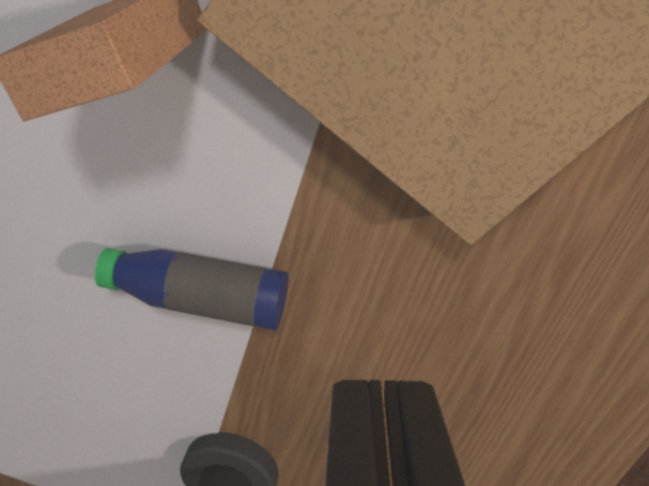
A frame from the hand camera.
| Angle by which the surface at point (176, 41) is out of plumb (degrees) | 0 |
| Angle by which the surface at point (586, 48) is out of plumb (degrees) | 90 |
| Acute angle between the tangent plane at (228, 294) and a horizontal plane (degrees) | 32 |
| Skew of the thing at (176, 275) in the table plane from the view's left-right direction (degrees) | 6 |
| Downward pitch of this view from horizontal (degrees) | 57 |
